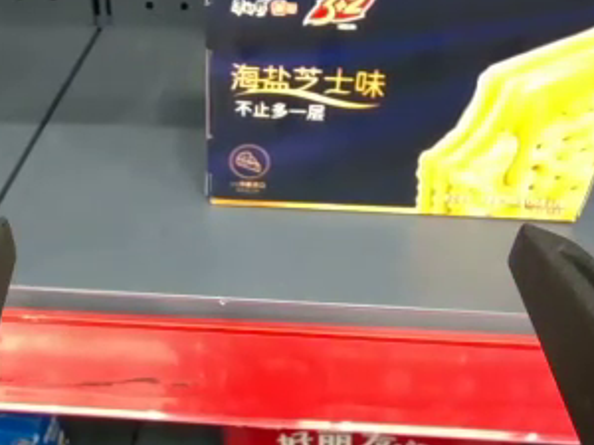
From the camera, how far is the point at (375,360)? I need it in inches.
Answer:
The point at (375,360) sits about 9.4 in away.
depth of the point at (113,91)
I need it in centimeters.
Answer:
Depth: 37.0 cm.
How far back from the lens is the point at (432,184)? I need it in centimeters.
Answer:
I'd estimate 28.3 cm.
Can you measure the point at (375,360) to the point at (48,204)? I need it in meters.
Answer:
Looks like 0.157 m.
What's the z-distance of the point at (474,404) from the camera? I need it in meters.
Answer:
Its depth is about 0.242 m.
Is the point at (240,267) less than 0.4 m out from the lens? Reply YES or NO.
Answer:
YES
